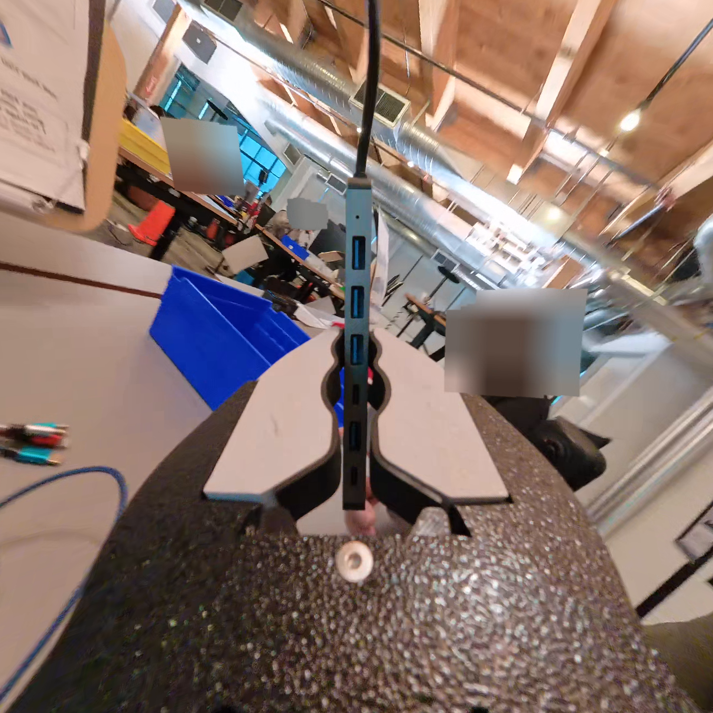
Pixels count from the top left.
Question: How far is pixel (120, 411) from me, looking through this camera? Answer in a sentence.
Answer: The camera sees pixel (120, 411) at a depth of 0.28 meters.

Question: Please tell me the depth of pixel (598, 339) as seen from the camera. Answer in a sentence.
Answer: Pixel (598, 339) has a depth from the camera of 4.59 meters.

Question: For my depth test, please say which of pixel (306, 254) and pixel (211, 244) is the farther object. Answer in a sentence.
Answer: Comparing how far pixel (306, 254) and pixel (211, 244) are from the camera, the farther is pixel (211, 244).

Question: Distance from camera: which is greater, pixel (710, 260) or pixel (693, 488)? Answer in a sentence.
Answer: Looking at pixel (710, 260) and pixel (693, 488), the one further back is pixel (693, 488).

